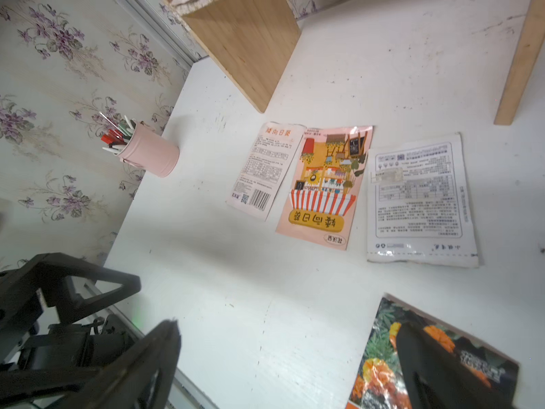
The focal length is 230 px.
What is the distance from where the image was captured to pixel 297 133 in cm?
40.7

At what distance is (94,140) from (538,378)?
90.8cm

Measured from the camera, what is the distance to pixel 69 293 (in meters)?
0.221

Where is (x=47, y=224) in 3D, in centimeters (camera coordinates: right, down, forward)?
(-56.7, 4.6, 60.8)

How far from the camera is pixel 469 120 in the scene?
260mm

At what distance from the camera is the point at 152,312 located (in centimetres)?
46.7

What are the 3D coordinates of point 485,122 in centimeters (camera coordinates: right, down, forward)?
(24.5, -8.7, 25.0)

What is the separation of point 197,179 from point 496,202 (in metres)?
0.511

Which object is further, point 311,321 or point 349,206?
point 349,206

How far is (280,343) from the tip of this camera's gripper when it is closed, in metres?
0.236

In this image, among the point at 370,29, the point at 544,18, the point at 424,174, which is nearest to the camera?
the point at 544,18

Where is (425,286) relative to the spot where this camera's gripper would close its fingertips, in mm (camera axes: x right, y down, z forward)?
(155, 30, 137)

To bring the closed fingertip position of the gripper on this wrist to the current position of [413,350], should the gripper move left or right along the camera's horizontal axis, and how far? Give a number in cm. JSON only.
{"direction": "right", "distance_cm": 5.1}

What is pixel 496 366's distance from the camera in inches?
7.29

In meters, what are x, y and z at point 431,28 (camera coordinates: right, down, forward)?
(0.238, -0.244, 0.329)

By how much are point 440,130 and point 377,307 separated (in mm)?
215

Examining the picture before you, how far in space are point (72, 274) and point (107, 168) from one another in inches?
22.67

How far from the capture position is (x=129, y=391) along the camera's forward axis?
7.5 centimetres

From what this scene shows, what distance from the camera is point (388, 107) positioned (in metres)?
0.325

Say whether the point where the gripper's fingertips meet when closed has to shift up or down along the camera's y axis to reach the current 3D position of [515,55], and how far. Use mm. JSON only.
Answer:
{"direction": "up", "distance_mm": 164}

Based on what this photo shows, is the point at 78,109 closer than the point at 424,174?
No

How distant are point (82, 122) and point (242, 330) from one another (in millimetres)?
669

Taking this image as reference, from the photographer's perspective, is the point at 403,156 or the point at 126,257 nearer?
the point at 403,156

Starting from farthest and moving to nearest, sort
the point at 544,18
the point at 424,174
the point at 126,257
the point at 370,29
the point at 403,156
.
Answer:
1. the point at 126,257
2. the point at 370,29
3. the point at 403,156
4. the point at 424,174
5. the point at 544,18

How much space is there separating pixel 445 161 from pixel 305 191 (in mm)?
182

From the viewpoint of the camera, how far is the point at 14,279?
17.6cm

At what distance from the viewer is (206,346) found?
36.6 cm
